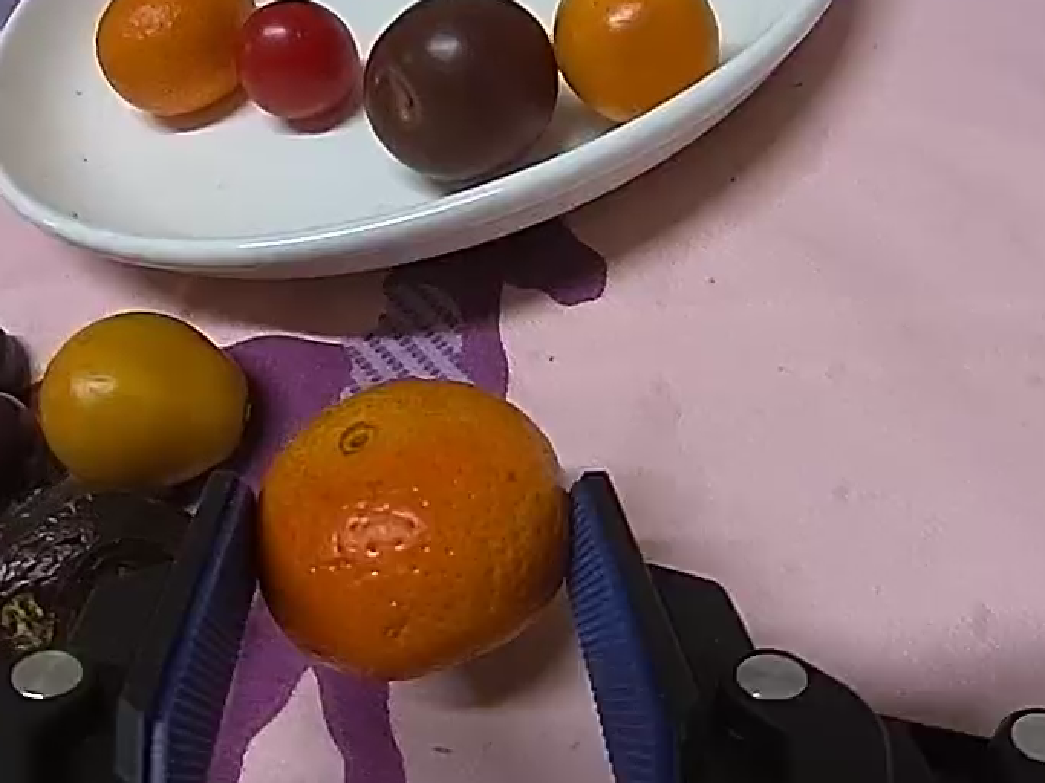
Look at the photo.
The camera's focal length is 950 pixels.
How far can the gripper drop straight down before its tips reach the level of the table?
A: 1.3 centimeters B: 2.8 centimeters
B

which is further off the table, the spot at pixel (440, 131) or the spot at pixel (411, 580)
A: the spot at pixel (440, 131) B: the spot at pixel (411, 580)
B

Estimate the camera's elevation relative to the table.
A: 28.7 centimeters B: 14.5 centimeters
B

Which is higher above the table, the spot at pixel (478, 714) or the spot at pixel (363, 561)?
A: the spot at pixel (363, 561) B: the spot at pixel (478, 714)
A

